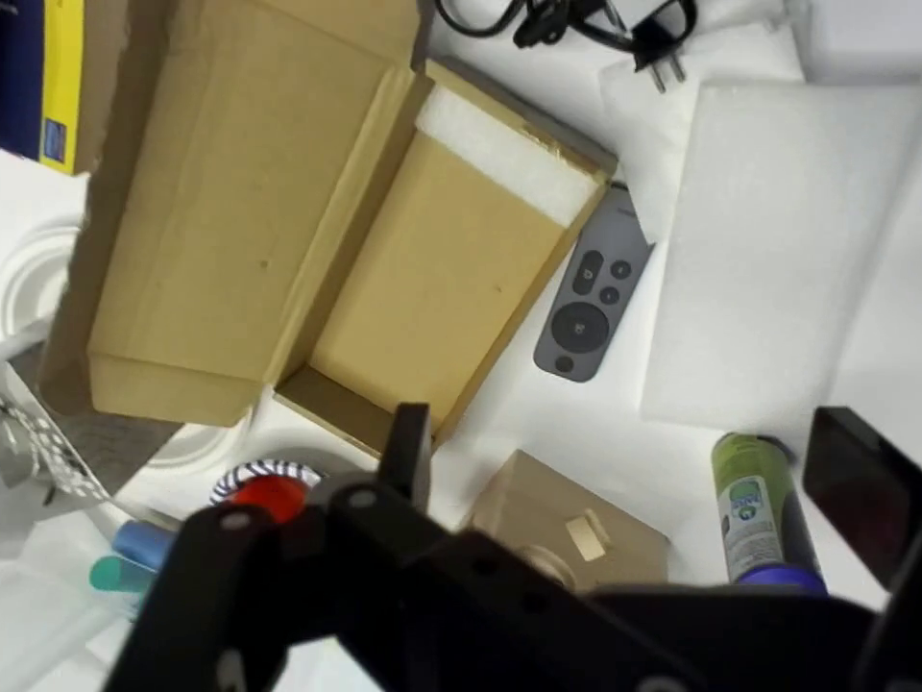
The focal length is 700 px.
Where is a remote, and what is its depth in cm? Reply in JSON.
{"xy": [588, 297], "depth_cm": 46.5}
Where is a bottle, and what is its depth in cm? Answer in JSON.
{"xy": [756, 520], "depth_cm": 41.6}
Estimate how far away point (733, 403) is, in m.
0.481
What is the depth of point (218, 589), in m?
0.093
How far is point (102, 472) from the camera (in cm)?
48.2
